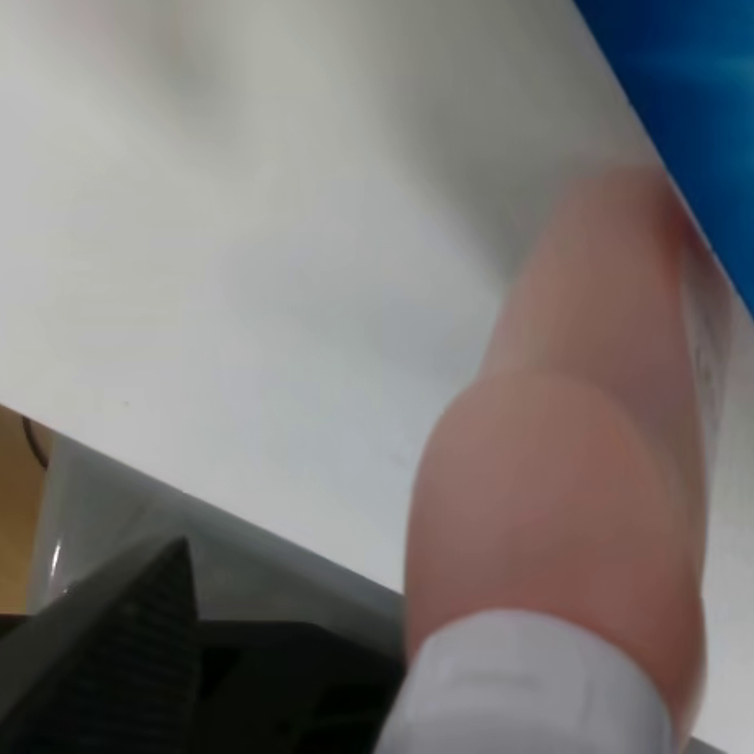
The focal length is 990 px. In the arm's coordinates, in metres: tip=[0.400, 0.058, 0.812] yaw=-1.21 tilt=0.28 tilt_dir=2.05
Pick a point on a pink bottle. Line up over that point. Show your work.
Pink bottle: pixel (578, 461)
Spot straight below the gripper: (609, 364)
Offset right in the image ≈ 0.007 m (measured in the arm's xy plane; from this camera angle, the point appears left of the landing spot)
Offset up in the image ≈ 0.027 m (measured in the arm's xy plane; from this camera angle, the point appears below the landing spot)
Image right, in the arm's axes = (cos(yaw), sin(yaw)) = (cos(-1.21), sin(-1.21)) = (0.353, -0.936)
Image up, in the arm's axes = (-sin(yaw), cos(yaw)) = (0.936, 0.353)
Move = offset right × image right + offset up × image up = 0.007 × (0.353, -0.936) + 0.027 × (0.936, 0.353) = (0.028, 0.003) m
Goal = tip + move = (0.400, 0.058) + (0.028, 0.003) = (0.428, 0.061) m
Distance to move = √(0.028² + 0.003²) = 0.028 m
Lined up before the move (within 0.02 m)? 0.028 ≥ 0.02, so no
